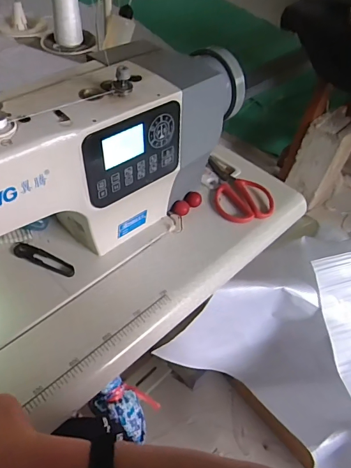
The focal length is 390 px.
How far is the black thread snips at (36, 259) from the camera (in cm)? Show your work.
Opposite edges: (13, 246), (75, 271)
Real size across the view ≈ 9.7 cm
Apparent size = √((75 − 13)² + (271 − 246)²) = 67 px
Distance = focal length × real size / apparent size = 390 × 9.7 / 67 = 56.5 cm
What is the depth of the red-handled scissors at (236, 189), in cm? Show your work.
Opposite edges: (208, 164), (275, 205)
Real size across the view ≈ 14.0 cm
Apparent size = √((275 − 208)² + (205 − 164)²) = 79 px
Distance = focal length × real size / apparent size = 390 × 14.0 / 79 = 69.1 cm
